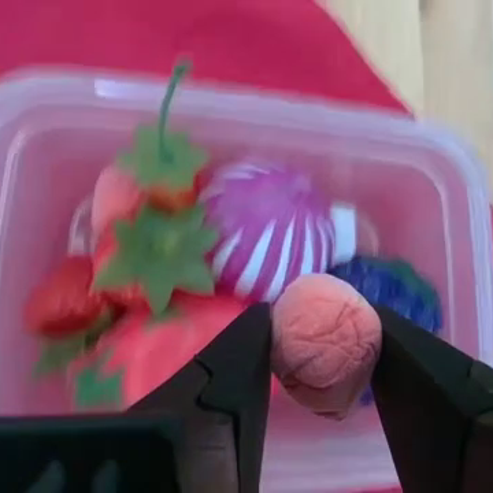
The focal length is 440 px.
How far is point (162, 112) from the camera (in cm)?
14.3
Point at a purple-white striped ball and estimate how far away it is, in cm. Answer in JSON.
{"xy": [267, 207], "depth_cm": 14.9}
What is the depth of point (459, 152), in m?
0.165
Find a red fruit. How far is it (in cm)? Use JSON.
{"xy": [63, 307], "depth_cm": 14.1}
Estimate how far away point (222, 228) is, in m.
0.145
